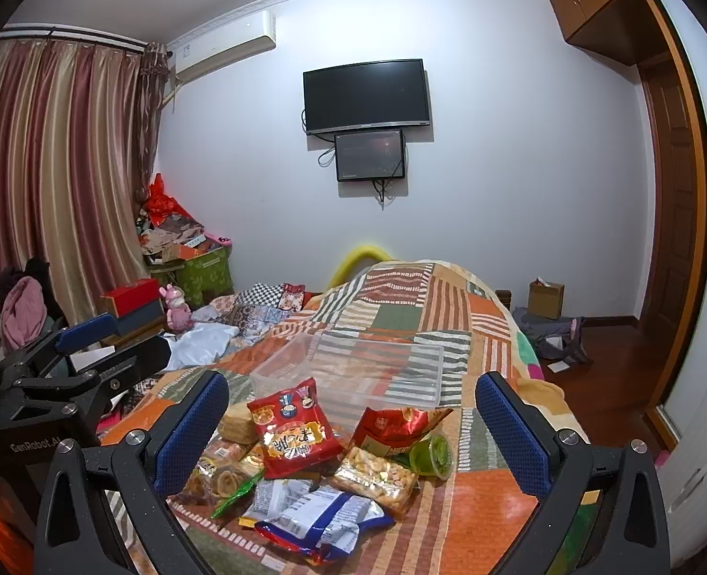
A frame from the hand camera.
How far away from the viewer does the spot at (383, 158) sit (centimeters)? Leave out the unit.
153.1
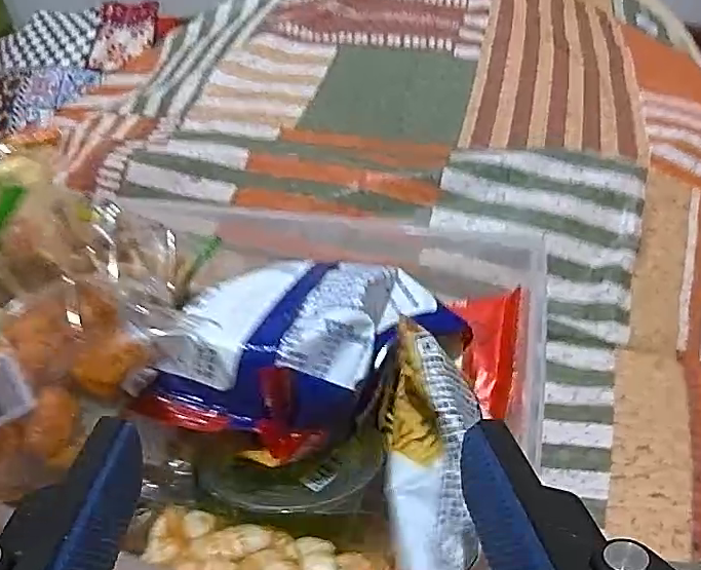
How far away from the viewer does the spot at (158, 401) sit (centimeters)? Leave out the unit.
17.7
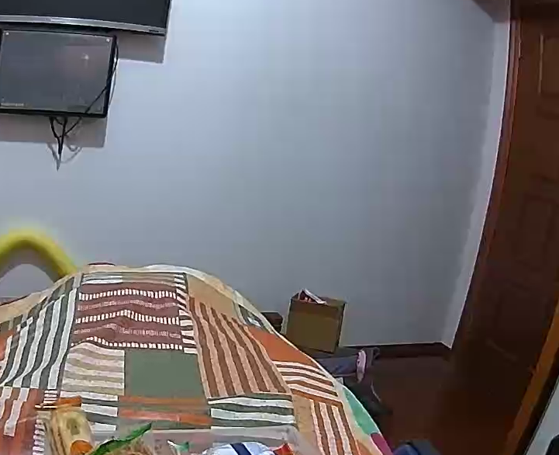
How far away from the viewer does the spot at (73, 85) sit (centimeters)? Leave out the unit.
140.7
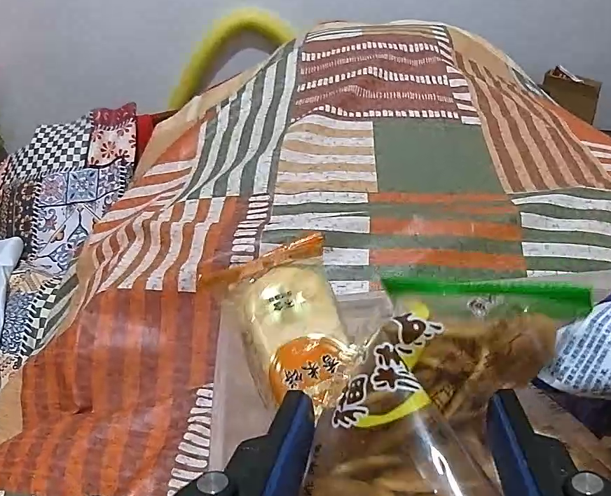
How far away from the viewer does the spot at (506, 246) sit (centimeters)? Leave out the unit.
29.6
